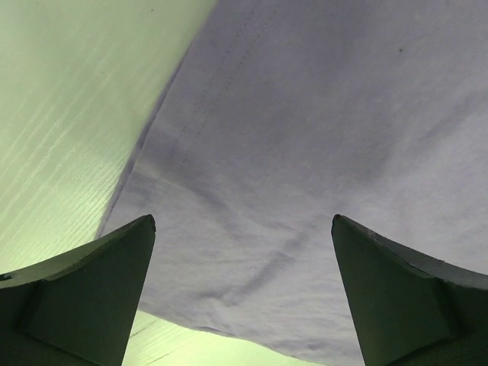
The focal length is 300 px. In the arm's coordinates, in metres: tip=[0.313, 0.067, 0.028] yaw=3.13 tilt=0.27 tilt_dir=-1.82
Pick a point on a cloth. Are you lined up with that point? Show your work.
Cloth: at (307, 110)
Going straight down, the gripper lands at: (236, 202)
Gap right in the picture ≈ 0.032 m
Gap up in the picture ≈ 0.051 m
Picture right, in the arm's axes = (cos(yaw), sin(yaw)) = (cos(3.13), sin(3.13)) = (-1.000, 0.012)
Picture up, in the arm's axes = (-sin(yaw), cos(yaw)) = (-0.012, -1.000)
Move = gap right × picture right + gap up × picture up = 0.032 × (-1.000, 0.012) + 0.051 × (-0.012, -1.000) = (-0.033, -0.051) m
Goal = tip + move = (0.313, 0.067) + (-0.033, -0.051) = (0.280, 0.016) m
Distance to move = √((-0.033)² + (-0.051)²) = 0.061 m
Lined up (within 0.02 m)? 0.061 ≥ 0.02, so no
